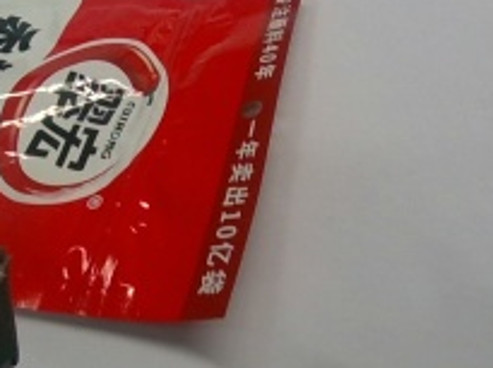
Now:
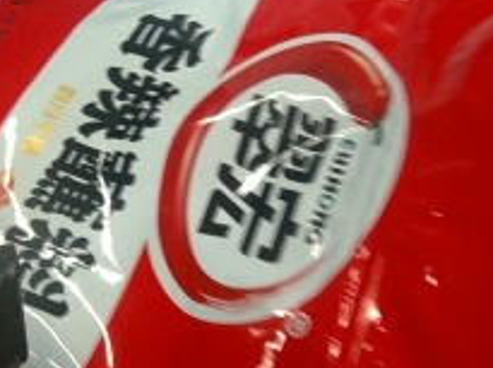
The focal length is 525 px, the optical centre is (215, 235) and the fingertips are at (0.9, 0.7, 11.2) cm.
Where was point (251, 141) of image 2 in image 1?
[67, 100]
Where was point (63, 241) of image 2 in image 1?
out of view
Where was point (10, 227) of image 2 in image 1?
out of view
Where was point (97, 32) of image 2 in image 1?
out of view
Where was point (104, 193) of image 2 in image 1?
out of view
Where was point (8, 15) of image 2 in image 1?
out of view
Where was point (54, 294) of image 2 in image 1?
out of view
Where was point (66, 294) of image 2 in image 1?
out of view
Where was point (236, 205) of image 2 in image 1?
[54, 138]
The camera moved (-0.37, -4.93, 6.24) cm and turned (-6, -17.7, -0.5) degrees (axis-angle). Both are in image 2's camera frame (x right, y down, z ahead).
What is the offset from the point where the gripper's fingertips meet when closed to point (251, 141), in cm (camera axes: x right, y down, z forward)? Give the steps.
In image 1: (67, 100)
Lens distortion: small
Without the rotation = (67, 100) rotated by (6, 17.7, 0.5) degrees = (232, 45)
Disparity in y = 45 - 141 = -96 px
Pixels from centre = 45 - 235 = -190 px
Depth = (focal length · move down - pixels from centre · move ahead) / disparity = (525 · (-4.93) - (-190) · 6.24) / (-96) = (-2588.25 - (-1185.6)) / (-96) = -1402.65 / (-96) = 14.6 cm
Right of the camera = (x - centre x) · depth / focal length = (251 - 215) · 14.6 / 525 = 1.0 cm
Down from the camera = (y - centre y) · depth / focal length = (141 - 235) · 14.6 / 525 = -2.6 cm
Offset = (right, down, depth) - fingertips = (1.0, -2.6, 14.6) - (0.9, 0.7, 11.2) = (0.1, -3.3, 3.4) cm
Would closing now pinch that exact spot? no
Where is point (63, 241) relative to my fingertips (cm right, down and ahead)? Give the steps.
In image 1: out of view, so can't triangulate
Depth by eye ≈ 14.1 cm
Right of the camera = (x - centre x) · depth / focal length = (63 - 215) · 14.1 / 525 = -4.1 cm
Down from the camera = (y - centre y) · depth / focal length = (241 - 235) · 14.1 / 525 = 0.2 cm
Offset = (right, down, depth) - fingertips = (-4.1, 0.2, 14.1) - (0.9, 0.7, 11.2) = (-5.0, -0.5, 2.9) cm
Would closing now pinch that exact spot? no
